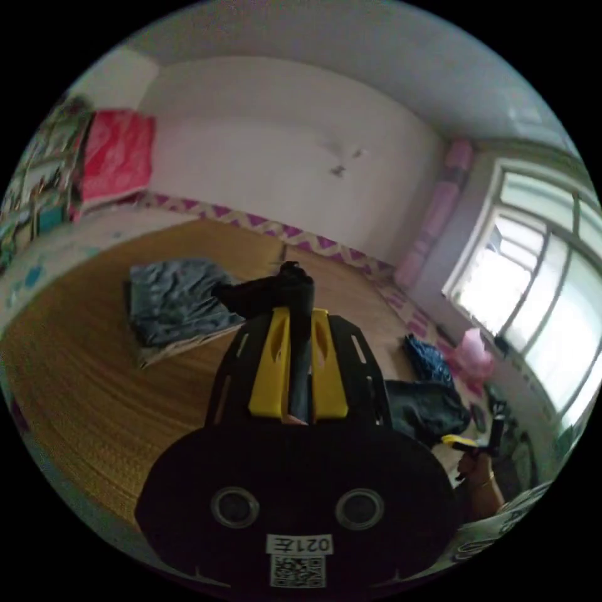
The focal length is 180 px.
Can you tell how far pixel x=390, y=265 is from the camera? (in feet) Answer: around 6.9 feet
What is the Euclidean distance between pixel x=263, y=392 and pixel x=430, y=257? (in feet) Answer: around 7.4 feet
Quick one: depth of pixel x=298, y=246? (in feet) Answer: around 6.1 feet
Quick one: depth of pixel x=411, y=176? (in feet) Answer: around 4.9 feet
